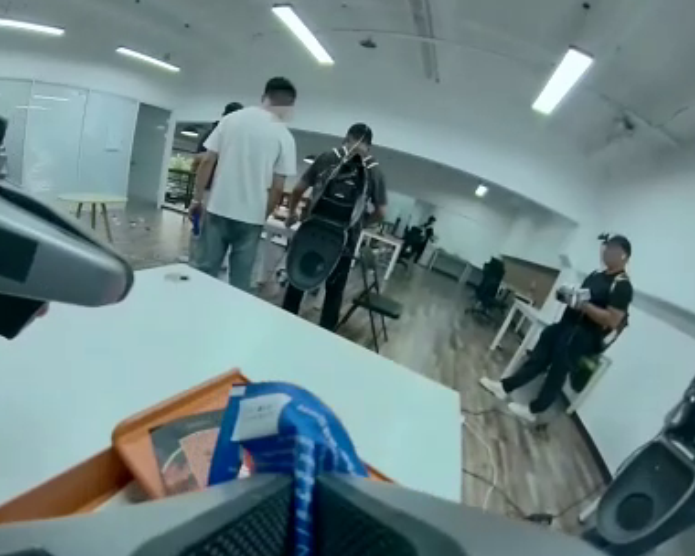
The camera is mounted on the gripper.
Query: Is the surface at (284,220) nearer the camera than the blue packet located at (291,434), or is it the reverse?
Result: the blue packet located at (291,434)
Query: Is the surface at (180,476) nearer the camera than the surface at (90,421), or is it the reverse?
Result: the surface at (180,476)
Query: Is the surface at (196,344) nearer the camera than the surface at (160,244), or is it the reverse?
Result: the surface at (196,344)
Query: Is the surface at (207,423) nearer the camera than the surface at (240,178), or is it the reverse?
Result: the surface at (207,423)
